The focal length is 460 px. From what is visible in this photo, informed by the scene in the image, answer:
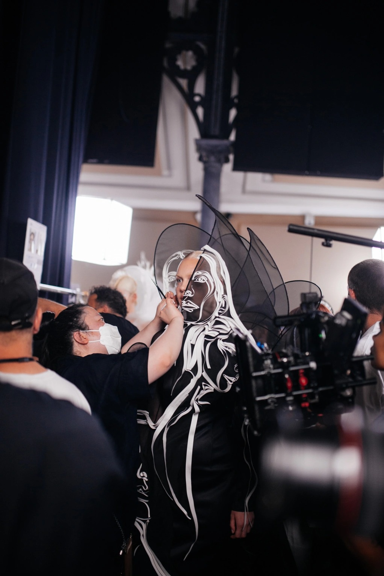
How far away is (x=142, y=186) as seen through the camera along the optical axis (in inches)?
261

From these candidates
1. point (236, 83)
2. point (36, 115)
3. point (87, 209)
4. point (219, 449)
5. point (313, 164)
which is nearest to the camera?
point (219, 449)

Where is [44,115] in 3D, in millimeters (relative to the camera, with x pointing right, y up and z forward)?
(-874, 1022, 2695)

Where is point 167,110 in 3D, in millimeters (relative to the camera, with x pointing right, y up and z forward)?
(-317, 2258, 5777)

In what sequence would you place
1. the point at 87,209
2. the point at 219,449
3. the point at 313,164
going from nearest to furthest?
the point at 219,449 < the point at 87,209 < the point at 313,164

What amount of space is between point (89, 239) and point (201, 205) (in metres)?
2.89

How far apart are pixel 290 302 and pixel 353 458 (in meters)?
0.65

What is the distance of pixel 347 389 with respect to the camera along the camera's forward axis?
1020mm

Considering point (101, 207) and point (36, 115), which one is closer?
point (36, 115)

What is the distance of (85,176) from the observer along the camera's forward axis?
21.7 feet

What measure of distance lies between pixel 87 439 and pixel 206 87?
3.98 metres

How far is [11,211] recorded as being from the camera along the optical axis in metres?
2.49

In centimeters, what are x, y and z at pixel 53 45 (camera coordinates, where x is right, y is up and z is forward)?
(-83, 145, 272)

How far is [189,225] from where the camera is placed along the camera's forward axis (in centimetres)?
159

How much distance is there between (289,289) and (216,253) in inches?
14.9

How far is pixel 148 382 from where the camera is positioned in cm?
128

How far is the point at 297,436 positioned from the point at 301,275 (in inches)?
213

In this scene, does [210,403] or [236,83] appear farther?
[236,83]

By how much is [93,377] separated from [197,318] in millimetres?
359

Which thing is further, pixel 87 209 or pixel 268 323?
pixel 87 209

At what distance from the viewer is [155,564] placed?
137 cm

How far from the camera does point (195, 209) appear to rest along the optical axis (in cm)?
659

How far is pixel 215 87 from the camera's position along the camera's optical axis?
4.23 m
